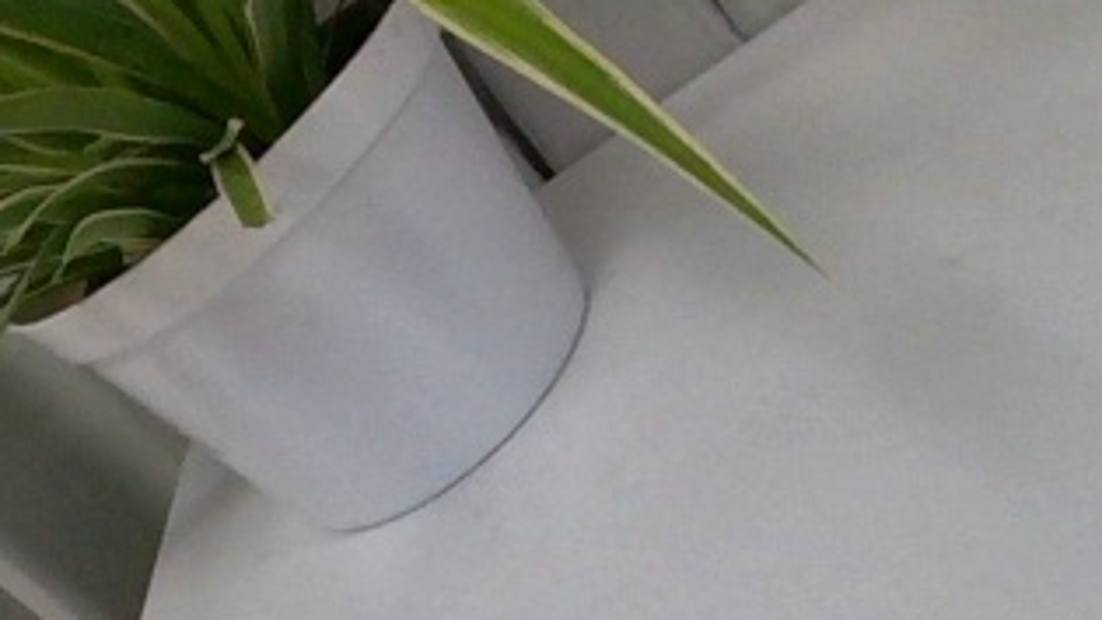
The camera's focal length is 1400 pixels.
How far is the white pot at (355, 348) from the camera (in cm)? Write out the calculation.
Actual size ≈ 13.6 cm
Edge pixels: (201, 440), (512, 169)
Size in pixels = √((512 - 201)² + (440 - 169)²) = 413 px
Depth = focal length × actual size / size in pixels = 1400 × 13.6 / 413 = 46.1 cm
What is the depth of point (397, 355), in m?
0.438
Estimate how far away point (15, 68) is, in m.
0.379
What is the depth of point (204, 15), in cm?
38.4
